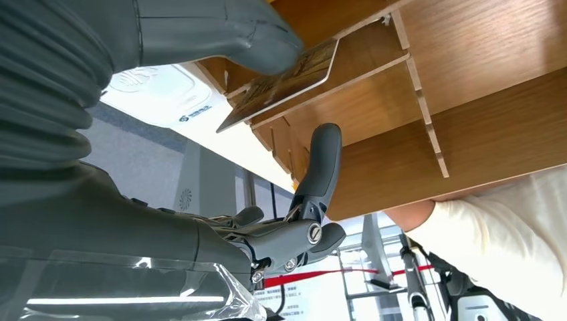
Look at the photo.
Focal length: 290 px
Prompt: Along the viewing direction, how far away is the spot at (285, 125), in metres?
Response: 0.205 m.

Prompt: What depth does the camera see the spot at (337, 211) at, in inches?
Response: 8.1 in.

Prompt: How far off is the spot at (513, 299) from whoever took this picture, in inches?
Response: 17.6 in.

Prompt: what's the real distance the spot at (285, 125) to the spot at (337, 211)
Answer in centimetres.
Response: 7.1 cm.

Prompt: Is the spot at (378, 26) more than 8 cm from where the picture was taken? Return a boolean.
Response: True

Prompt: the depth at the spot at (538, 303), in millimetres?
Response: 434 mm.

